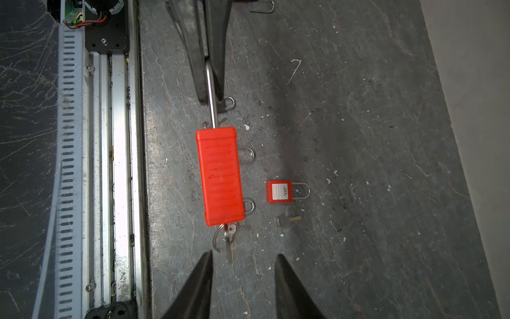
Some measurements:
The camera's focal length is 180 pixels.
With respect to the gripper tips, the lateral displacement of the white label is 71 mm to the right.
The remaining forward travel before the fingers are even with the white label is 214 mm.
